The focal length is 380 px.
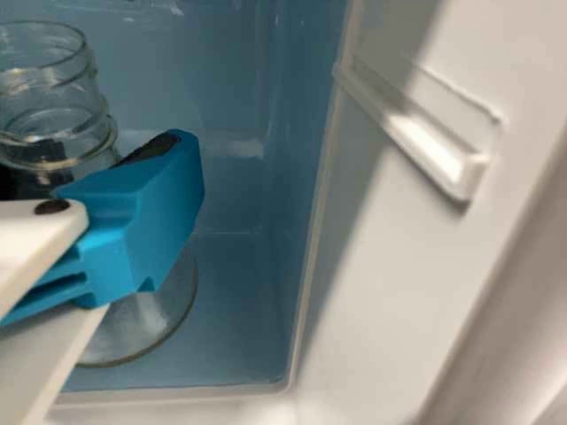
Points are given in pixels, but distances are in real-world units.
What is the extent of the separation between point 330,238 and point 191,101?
0.508 feet

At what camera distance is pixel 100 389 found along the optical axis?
0.191 meters

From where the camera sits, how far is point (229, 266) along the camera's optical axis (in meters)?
0.269

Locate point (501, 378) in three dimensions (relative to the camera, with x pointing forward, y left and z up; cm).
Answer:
(6.7, -3.8, -2.8)

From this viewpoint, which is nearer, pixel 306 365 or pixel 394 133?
pixel 394 133

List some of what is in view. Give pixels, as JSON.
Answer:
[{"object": "glass flask", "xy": [48, 79]}]

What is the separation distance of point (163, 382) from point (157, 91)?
0.167 metres

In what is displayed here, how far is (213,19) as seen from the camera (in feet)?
0.724

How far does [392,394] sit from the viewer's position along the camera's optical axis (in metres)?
0.088

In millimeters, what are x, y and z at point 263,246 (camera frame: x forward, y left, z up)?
(283, 12, -25)

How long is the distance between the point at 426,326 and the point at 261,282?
19.0 cm

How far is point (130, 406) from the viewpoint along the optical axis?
0.608 feet

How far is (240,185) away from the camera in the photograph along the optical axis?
28.1cm

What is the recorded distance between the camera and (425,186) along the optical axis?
7.1cm

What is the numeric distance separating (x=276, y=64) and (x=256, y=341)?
163 mm

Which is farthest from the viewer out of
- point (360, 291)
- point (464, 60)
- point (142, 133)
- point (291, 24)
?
point (142, 133)

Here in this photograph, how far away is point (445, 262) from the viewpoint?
0.066 m

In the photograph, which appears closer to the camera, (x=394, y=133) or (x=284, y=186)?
(x=394, y=133)
